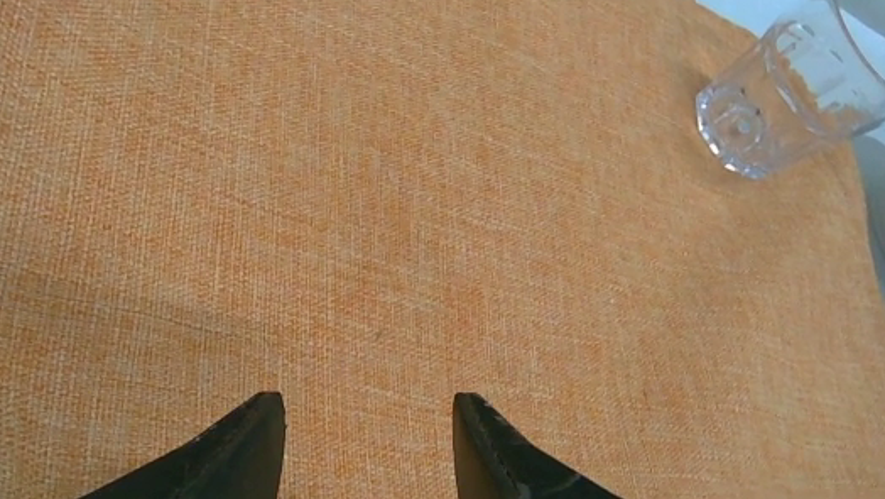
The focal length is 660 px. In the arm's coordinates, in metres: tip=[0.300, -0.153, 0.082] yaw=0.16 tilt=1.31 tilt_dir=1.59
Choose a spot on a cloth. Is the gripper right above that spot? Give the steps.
Cloth: pixel (367, 169)
Going straight down, the gripper lands at: (281, 461)
Offset right in the image ≈ 0.026 m
Offset up in the image ≈ 0.114 m
Image right, in the arm's axes = (cos(yaw), sin(yaw)) = (cos(0.16), sin(0.16)) = (0.987, 0.159)
Image up, in the arm's axes = (-sin(yaw), cos(yaw)) = (-0.159, 0.987)
Move = offset right × image right + offset up × image up = 0.026 × (0.987, 0.159) + 0.114 × (-0.159, 0.987) = (0.008, 0.117) m
Goal = tip + move = (0.300, -0.153) + (0.008, 0.117) = (0.308, -0.036) m
Distance to move = √(0.008² + 0.117²) = 0.117 m
Lined up (within 0.02 m)? 0.117 ≥ 0.02, so no
